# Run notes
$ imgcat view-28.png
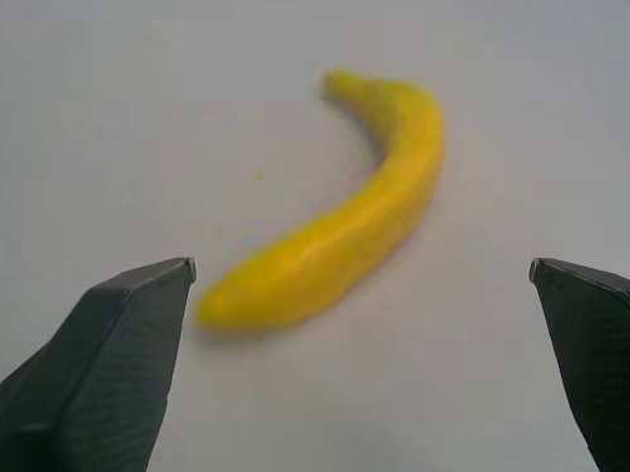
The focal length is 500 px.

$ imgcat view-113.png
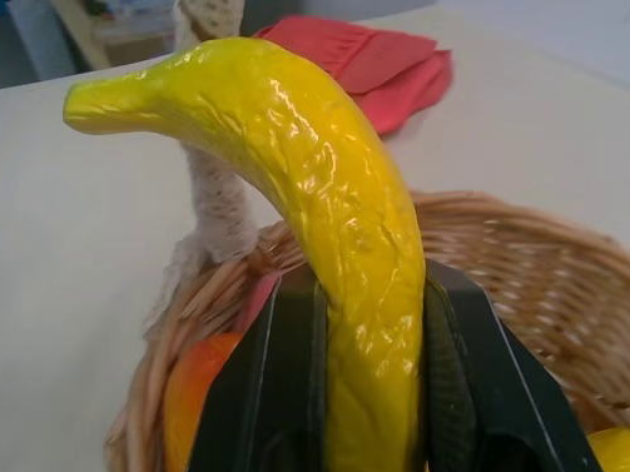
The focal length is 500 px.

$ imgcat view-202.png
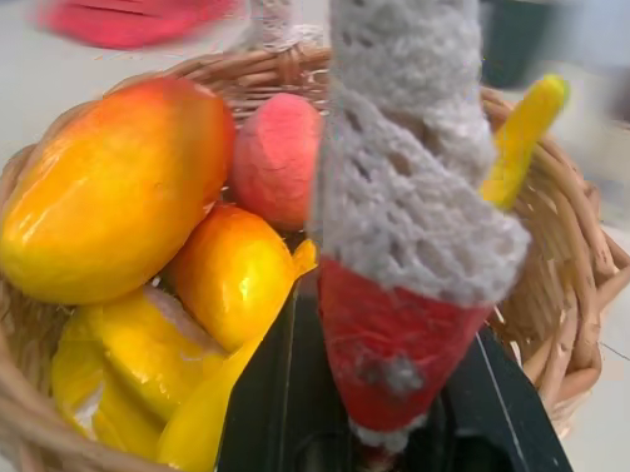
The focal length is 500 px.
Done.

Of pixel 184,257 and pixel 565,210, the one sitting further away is pixel 184,257.
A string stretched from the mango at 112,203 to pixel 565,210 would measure 14.2cm.
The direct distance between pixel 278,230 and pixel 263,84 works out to 7.7cm.
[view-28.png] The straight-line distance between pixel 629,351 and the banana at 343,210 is 11.3cm.
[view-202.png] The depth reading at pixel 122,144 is 16.0cm.
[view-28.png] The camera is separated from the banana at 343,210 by 17.2cm.
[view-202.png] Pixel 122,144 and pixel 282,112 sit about 7.6cm from each other.
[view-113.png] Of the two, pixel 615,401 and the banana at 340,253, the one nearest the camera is the banana at 340,253.
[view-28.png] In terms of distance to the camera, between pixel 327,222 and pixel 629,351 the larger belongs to pixel 327,222.
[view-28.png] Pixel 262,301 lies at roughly 15.4cm from the camera.
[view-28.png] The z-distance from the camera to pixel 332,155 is 23.3cm.
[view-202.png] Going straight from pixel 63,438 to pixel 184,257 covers 9.5cm.
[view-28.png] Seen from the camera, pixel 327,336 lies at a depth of 17.0cm.
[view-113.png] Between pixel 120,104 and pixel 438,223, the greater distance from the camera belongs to pixel 438,223.
